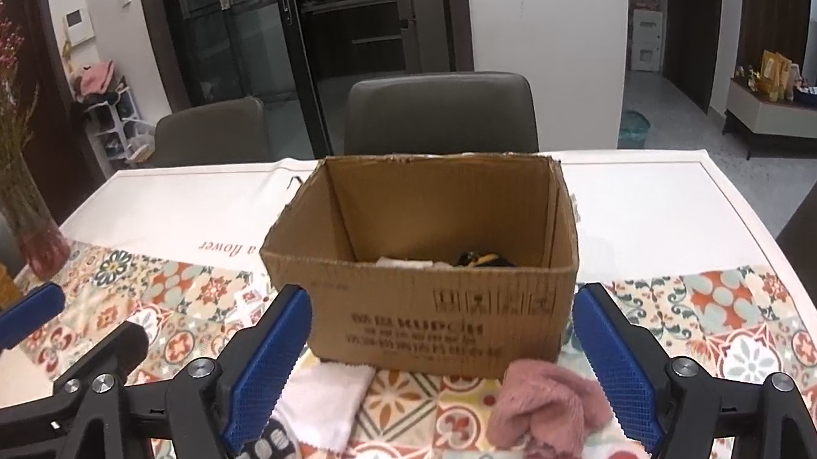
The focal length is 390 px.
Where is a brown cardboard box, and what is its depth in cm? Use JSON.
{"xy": [361, 210], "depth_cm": 41.0}
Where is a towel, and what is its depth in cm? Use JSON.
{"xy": [551, 406], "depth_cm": 24.4}
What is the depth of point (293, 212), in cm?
32.0
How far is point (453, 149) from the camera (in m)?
0.728
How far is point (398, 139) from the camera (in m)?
0.741
